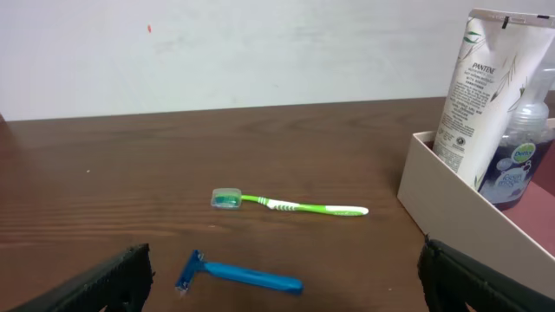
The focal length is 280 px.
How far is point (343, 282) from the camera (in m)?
0.262
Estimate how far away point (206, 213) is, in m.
0.342
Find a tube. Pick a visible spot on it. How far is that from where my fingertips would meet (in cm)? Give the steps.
Where the fingertips would meet: pixel (276, 256), depth ≈ 9.5 cm
Tube: pixel (507, 38), depth ≈ 21.1 cm
Ahead = object depth - fingertip depth = 21.1 - 9.5 = 11.6 cm
Right of the fingertips ≈ 17.4 cm
Down from the fingertips ≈ -12.3 cm
Straight-line distance = sqrt(ahead^2 + right^2 + down^2) = sqrt(11.6^2 + 17.4^2 + (-12.3)^2) = 24.3 cm
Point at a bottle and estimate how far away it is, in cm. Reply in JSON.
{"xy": [529, 135], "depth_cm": 26.8}
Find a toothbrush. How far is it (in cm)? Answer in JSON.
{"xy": [228, 198], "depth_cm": 34.7}
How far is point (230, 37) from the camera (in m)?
0.521
